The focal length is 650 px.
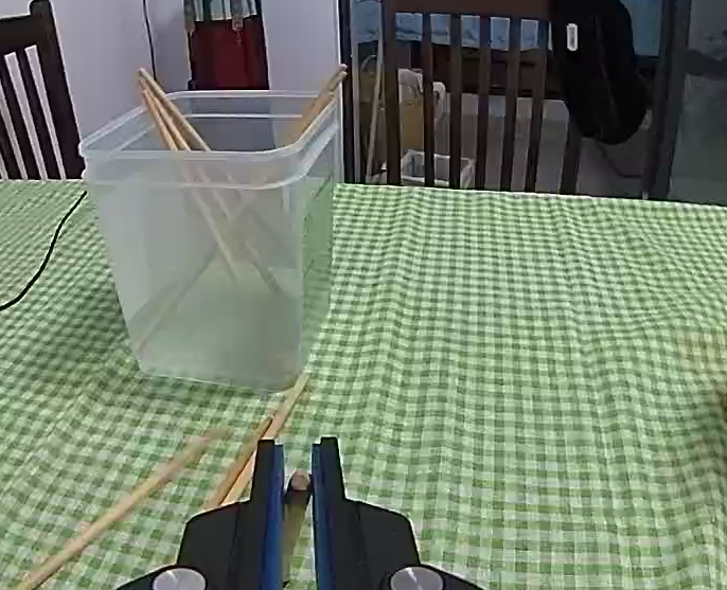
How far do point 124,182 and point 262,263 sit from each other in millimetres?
98

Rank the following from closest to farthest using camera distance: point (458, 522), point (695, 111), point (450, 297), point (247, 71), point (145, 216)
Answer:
point (458, 522)
point (145, 216)
point (450, 297)
point (247, 71)
point (695, 111)

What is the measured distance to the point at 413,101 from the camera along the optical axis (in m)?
2.48

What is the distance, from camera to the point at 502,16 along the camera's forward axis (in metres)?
1.08

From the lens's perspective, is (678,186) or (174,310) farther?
(678,186)

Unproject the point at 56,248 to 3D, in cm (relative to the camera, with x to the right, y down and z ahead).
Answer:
(-32.2, -4.9, 63.3)

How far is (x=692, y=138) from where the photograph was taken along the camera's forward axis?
2085 millimetres

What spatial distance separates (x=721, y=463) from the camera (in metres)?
0.37

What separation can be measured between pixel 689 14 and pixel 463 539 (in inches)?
80.37

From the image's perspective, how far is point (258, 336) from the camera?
0.43m

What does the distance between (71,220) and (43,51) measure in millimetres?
602

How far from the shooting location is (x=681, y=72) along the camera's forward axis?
1.90 m

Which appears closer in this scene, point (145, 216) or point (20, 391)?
point (145, 216)

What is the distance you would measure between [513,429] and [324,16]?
1757 millimetres

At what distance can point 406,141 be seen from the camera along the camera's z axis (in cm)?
251.0

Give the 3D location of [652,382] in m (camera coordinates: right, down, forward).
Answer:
(0.213, 0.064, 0.443)

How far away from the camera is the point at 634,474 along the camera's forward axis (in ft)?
1.21

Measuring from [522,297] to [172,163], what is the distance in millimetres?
318

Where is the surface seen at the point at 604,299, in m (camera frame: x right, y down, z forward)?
(0.210, 0.004, 0.542)

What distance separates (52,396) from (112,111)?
1.47m

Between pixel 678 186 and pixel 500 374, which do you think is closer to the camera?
pixel 500 374

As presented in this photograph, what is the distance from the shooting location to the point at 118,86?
1709 mm

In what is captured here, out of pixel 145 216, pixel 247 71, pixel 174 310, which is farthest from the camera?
pixel 247 71
